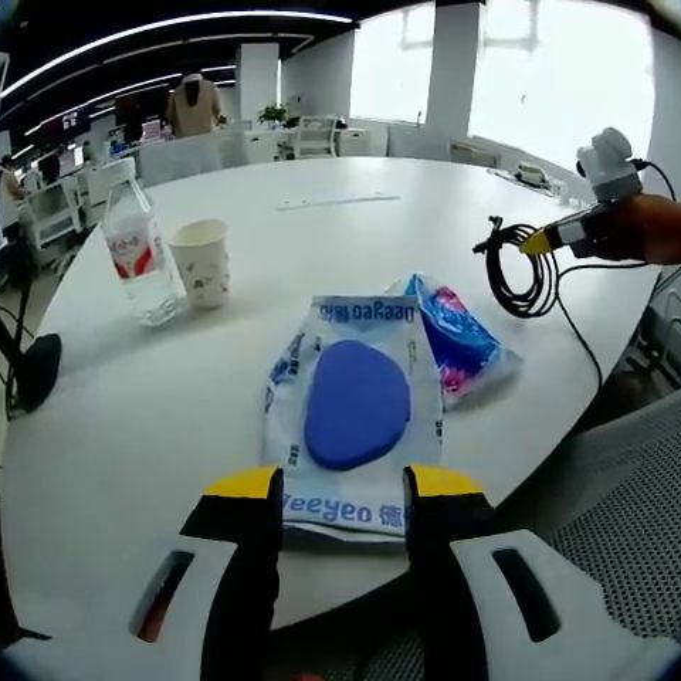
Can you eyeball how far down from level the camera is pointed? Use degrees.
43

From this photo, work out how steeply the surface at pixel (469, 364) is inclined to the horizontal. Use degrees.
44

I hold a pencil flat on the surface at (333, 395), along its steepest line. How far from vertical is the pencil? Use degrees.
88

